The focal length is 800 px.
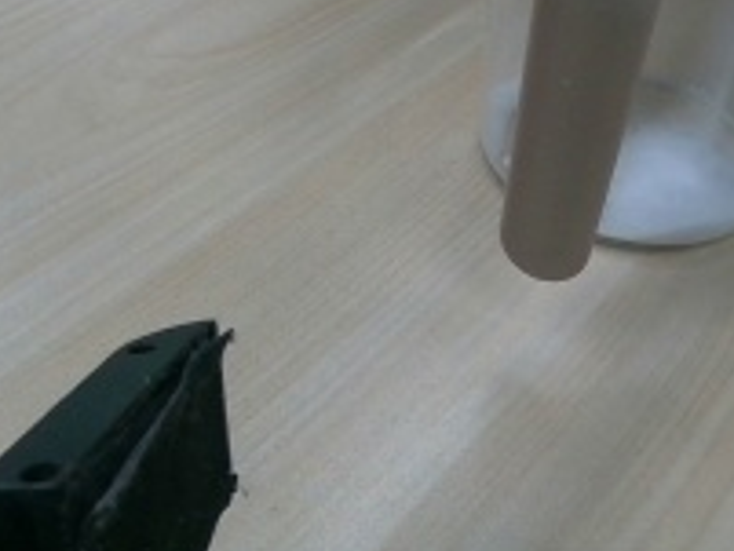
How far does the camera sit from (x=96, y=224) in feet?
0.64

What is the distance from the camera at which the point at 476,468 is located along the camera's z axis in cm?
14.8

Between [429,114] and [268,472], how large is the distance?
11.0cm

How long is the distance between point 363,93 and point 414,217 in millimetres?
50

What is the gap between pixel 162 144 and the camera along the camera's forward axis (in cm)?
21.2

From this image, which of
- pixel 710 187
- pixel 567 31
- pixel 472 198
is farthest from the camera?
pixel 472 198

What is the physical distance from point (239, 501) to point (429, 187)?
90 mm

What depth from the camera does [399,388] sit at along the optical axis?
161mm

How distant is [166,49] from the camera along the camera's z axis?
0.24 m

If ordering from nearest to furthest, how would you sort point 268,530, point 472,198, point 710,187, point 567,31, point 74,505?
point 74,505 < point 567,31 < point 268,530 < point 710,187 < point 472,198

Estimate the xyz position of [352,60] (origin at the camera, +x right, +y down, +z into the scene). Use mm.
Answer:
(-3, -62, 234)

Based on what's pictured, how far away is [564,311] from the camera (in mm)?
171

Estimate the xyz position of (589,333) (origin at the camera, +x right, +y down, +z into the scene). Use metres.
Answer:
(0.048, 0.013, 0.167)

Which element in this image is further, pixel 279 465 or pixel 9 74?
pixel 9 74

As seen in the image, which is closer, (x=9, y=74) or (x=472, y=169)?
(x=472, y=169)

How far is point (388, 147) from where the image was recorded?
20.9 centimetres

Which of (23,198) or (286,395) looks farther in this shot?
(23,198)

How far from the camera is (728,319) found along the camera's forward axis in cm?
16.7

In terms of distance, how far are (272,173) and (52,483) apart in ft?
0.47

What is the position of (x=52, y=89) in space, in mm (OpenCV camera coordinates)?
(-84, -50, 228)

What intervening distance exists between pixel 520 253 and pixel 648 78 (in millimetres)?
41

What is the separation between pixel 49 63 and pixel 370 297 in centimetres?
12.6

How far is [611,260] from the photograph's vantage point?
180mm
